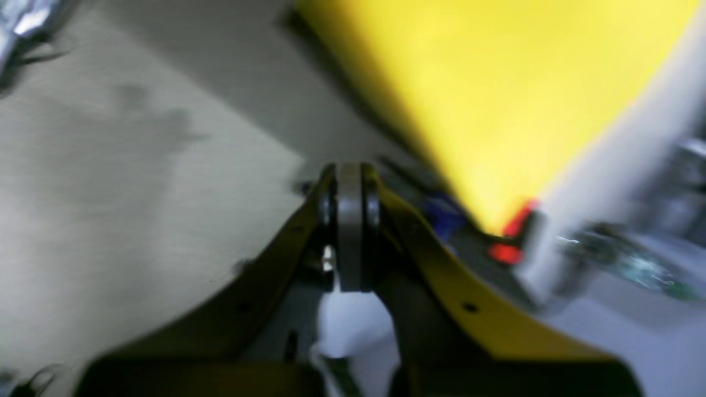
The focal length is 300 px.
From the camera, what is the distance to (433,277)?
0.066 meters

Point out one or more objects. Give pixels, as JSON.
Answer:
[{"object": "yellow cloth", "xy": [496, 82]}]
